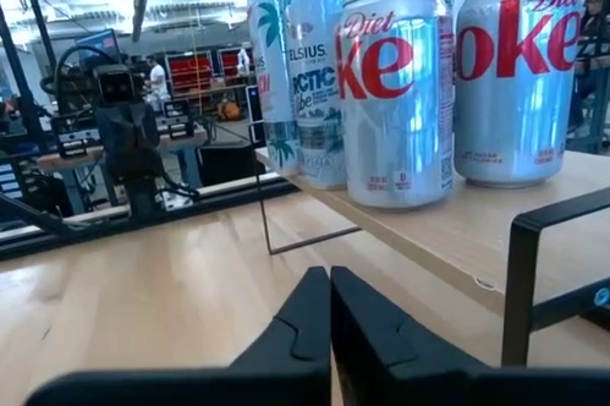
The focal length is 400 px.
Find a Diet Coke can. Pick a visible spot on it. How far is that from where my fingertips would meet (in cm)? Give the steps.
Where the fingertips would meet: pixel (325, 286), depth ≈ 10.9 cm
Diet Coke can: pixel (395, 36), depth ≈ 20.4 cm
Forward = object depth − fingertip depth = 20.4 − 10.9 = 9.5 cm
Right of the fingertips ≈ 4.6 cm
Down from the fingertips ≈ -11.3 cm
Total distance = √(forward² + right² + down²) = √(9.5² + 4.6² + (-11.3)²) = 15.5 cm
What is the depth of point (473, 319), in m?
0.363
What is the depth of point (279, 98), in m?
0.331
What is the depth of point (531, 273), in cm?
13.8
